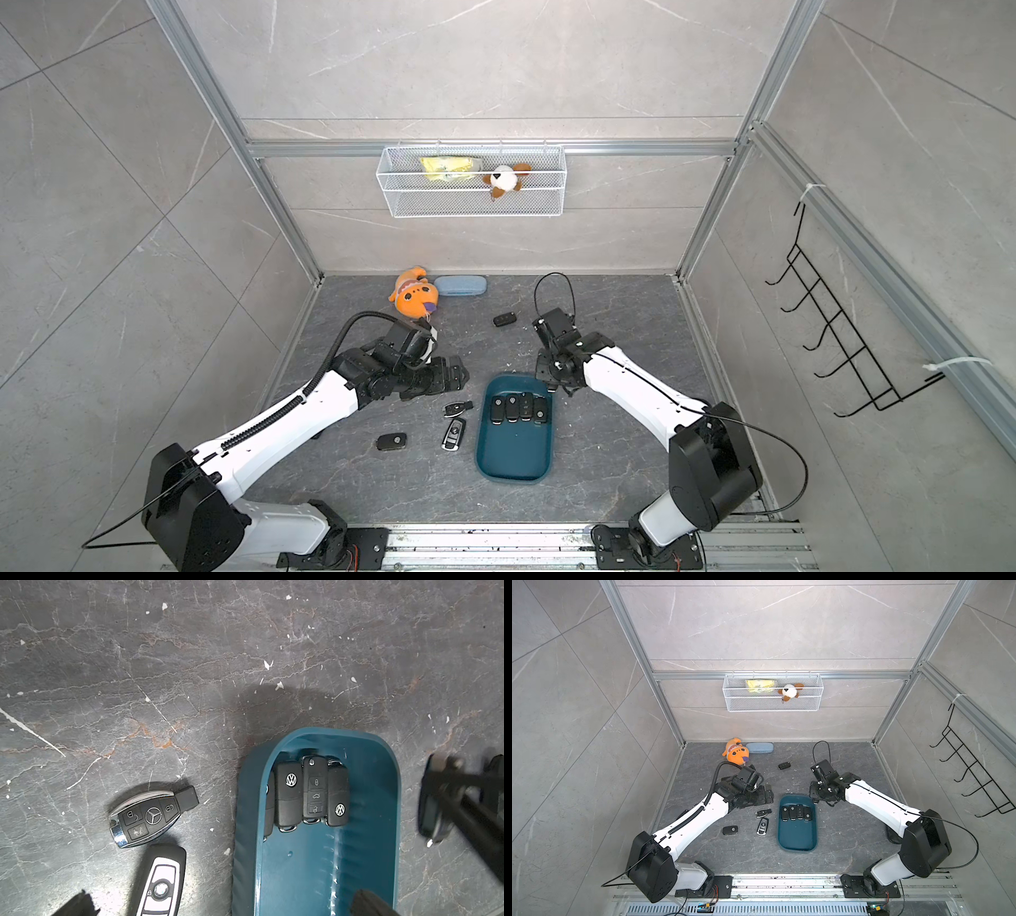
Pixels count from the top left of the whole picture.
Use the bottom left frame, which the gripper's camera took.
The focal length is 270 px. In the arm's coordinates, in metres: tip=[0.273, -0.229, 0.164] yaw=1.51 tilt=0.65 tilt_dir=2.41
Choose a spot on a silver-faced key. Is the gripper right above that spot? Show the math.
Silver-faced key: pixel (157, 895)
Going straight down, the gripper lands at: (152, 830)
Gap right in the picture ≈ 0.004 m
Gap up in the picture ≈ -0.050 m
Picture right, in the arm's axes = (cos(yaw), sin(yaw)) = (cos(1.51), sin(1.51)) = (0.061, 0.998)
Picture up, in the arm's axes = (-sin(yaw), cos(yaw)) = (-0.998, 0.061)
Move = gap right × picture right + gap up × picture up = 0.004 × (0.061, 0.998) + (-0.050) × (-0.998, 0.061) = (0.050, 0.001) m
Goal = tip + move = (0.273, -0.229) + (0.050, 0.001) = (0.323, -0.228) m
Length of the move = √(0.050² + 0.001²) = 0.050 m
Lined up (within 0.02 m)? 0.050 ≥ 0.02, so no
